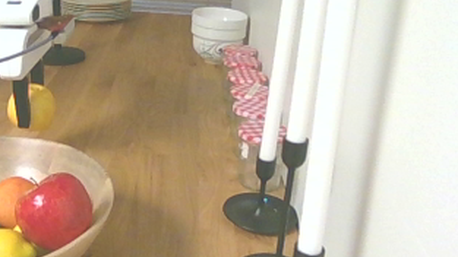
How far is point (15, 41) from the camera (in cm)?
82.3
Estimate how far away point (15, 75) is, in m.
0.835
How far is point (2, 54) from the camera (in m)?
0.827
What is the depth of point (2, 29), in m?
0.829
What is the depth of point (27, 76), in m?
0.891
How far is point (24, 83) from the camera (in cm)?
88.7
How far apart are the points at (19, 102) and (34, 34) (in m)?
0.111
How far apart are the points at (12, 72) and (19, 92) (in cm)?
7.1
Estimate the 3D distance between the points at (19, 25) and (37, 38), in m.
0.091
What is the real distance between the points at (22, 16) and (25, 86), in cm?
12.3
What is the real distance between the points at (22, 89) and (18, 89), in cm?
0.7
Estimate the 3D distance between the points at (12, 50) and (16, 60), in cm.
1.6
